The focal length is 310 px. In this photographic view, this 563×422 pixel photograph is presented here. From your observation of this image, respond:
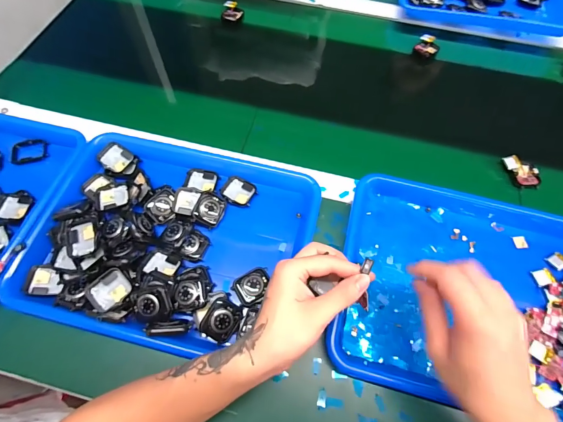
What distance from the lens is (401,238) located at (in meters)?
0.414

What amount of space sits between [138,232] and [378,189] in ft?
1.039

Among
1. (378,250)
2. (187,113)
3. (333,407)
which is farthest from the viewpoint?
(187,113)

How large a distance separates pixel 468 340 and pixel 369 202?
21.9 centimetres

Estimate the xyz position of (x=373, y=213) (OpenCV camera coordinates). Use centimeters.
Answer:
(12.5, 0.3, 42.6)

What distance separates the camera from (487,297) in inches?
9.68

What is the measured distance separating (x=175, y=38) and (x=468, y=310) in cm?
95.3

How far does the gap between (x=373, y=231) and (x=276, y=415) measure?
242 mm

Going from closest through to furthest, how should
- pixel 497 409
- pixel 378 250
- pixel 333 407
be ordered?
1. pixel 497 409
2. pixel 333 407
3. pixel 378 250

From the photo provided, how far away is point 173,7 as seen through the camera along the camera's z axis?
77.7 centimetres

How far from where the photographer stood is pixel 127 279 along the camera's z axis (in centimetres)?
36.0

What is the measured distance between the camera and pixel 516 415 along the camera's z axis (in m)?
0.231

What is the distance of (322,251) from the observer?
32.1 centimetres

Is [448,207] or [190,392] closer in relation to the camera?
[190,392]

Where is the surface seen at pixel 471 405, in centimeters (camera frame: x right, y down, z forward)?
(14.6, 15.0, 24.2)

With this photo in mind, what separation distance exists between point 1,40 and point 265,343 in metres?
1.382

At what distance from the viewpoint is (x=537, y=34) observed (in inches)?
23.42

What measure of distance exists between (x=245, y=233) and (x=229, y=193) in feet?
0.201

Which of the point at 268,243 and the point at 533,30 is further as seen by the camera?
the point at 533,30

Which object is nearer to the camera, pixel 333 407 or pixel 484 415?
pixel 484 415

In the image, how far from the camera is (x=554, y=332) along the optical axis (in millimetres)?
352

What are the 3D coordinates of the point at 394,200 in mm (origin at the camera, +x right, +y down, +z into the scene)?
(157, -14, 437)

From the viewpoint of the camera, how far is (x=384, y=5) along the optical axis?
61.3 cm
